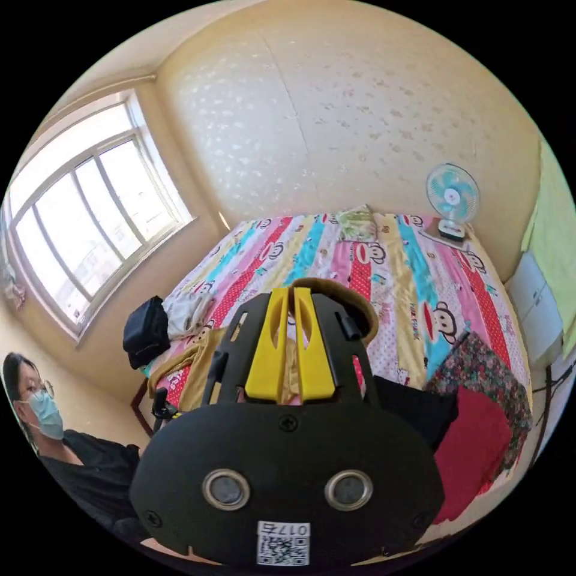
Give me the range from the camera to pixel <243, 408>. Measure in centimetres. 4.8 centimetres.
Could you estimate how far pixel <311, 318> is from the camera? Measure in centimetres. 9.1 centimetres.
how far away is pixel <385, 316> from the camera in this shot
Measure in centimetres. 56.9 centimetres.
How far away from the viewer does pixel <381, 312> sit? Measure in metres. 0.584 metres.
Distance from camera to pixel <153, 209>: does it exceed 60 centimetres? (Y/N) Y.
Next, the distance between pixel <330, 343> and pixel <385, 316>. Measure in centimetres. 60.7 centimetres.
